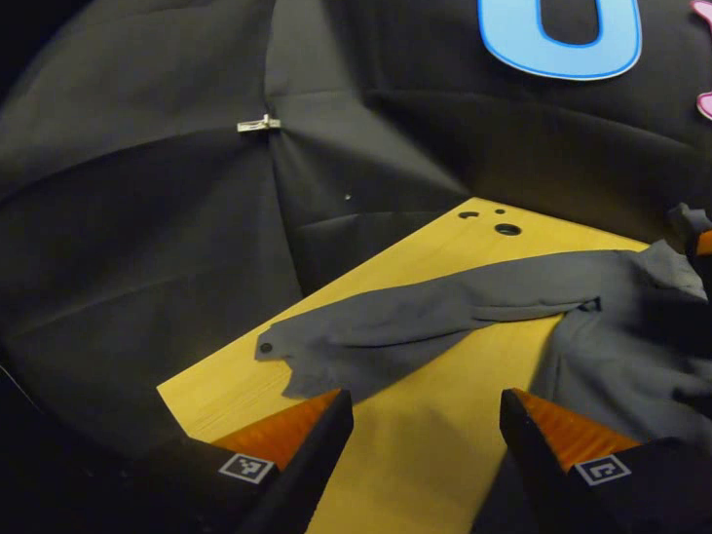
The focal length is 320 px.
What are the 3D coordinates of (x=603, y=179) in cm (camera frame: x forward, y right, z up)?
(42.3, 45.0, 18.8)

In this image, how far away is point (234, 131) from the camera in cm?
58.6

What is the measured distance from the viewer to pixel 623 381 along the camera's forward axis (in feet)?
0.618

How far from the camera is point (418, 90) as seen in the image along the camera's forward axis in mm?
552

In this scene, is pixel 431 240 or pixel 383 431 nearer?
pixel 383 431

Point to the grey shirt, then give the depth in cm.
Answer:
(663, 348), 20.1 cm

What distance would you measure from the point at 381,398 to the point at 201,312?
57.8 centimetres

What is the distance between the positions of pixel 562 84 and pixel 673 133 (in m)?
0.221

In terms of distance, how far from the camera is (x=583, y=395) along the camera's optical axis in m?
0.198

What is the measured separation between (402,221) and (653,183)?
1.924ft

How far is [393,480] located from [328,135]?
71.7cm

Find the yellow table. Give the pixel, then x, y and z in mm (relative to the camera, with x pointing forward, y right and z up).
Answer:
(430,475), at (180, 43, -178)

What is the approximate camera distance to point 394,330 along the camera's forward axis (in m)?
0.326

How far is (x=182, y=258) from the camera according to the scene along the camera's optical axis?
24.29 inches

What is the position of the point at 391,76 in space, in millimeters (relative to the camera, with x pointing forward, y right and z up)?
(566, 50, 473)

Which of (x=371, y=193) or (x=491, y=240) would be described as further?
(x=371, y=193)

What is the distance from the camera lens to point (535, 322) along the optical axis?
1.018 feet

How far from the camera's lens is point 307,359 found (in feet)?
1.025

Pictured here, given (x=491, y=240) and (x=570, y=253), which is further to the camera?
(x=491, y=240)
